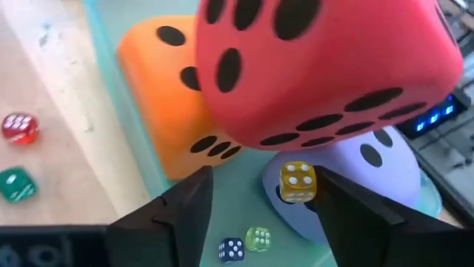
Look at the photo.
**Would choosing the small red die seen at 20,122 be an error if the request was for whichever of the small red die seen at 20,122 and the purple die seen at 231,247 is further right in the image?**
Yes

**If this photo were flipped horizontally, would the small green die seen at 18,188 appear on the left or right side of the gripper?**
Right

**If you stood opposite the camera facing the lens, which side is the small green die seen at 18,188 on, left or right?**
Right

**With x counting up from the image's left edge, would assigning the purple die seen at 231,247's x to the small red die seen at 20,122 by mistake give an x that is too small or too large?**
Too large

